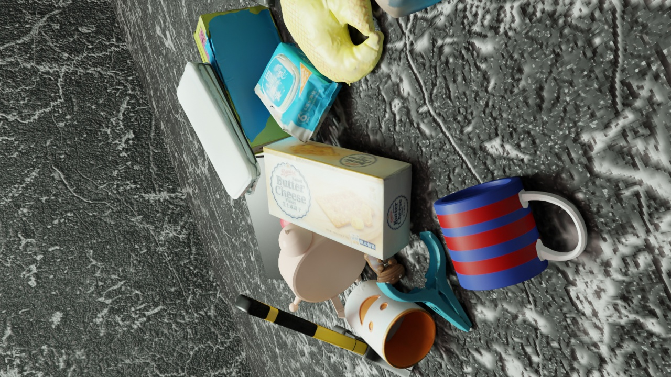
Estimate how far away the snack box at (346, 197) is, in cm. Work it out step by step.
Opposite edges: (266, 182), (409, 214)
Physical span ≈ 18.9 cm
Span in the image = √((409 - 266)² + (214 - 182)²) = 147 px
Focal length ≈ 480 px
Depth = focal length · physical span / span in the image = 480 · 18.9 / 147 = 61.7 cm
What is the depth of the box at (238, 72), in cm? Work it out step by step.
Opposite edges: (225, 11), (280, 139)
Physical span ≈ 22.3 cm
Span in the image = √((280 - 225)² + (139 - 11)²) = 139 px
Depth = focal length · physical span / span in the image = 480 · 22.3 / 139 = 77.0 cm
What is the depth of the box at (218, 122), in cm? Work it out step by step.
Opposite edges: (186, 65), (247, 191)
Physical span ≈ 21.0 cm
Span in the image = √((247 - 186)² + (191 - 65)²) = 140 px
Depth = focal length · physical span / span in the image = 480 · 21.0 / 140 = 72.0 cm
